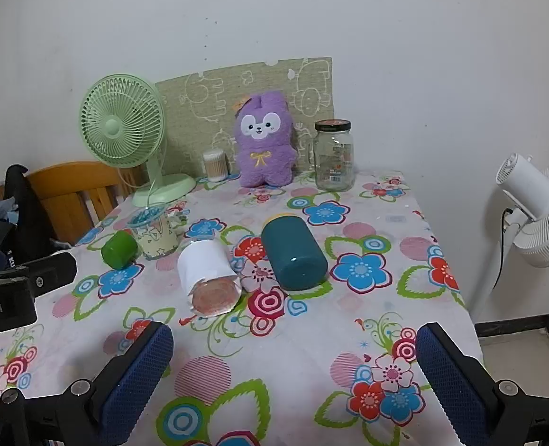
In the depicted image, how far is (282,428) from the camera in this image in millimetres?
198

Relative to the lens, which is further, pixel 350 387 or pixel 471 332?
pixel 471 332

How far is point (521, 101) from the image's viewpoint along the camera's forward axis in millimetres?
516

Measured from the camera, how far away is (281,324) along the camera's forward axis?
0.994 ft

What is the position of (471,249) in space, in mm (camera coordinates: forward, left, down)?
(746, -600, 72)

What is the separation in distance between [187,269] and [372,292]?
217mm

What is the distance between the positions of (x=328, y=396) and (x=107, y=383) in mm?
207

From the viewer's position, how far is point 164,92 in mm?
689

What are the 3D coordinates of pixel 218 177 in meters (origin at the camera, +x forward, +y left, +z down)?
(0.739, 0.145, -0.117)

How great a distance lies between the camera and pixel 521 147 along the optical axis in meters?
0.57

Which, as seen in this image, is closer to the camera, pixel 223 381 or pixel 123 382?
pixel 123 382

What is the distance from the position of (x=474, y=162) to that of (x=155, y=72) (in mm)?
879

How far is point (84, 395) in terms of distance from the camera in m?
0.06

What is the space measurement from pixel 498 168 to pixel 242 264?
71.9cm

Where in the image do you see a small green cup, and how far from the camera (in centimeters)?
[120,249], 42.6 centimeters

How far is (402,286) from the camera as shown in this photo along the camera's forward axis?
327mm

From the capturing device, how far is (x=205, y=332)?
304 mm

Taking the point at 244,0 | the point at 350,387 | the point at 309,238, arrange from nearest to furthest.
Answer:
the point at 350,387 < the point at 309,238 < the point at 244,0
